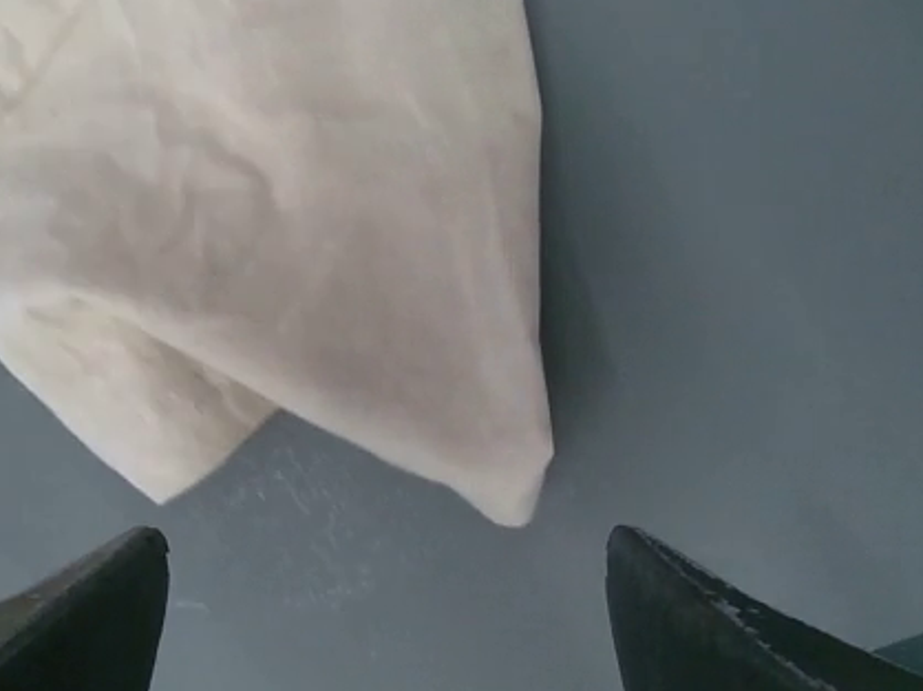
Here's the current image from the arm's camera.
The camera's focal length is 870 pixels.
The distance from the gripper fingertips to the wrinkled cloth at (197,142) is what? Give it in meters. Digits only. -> 0.126
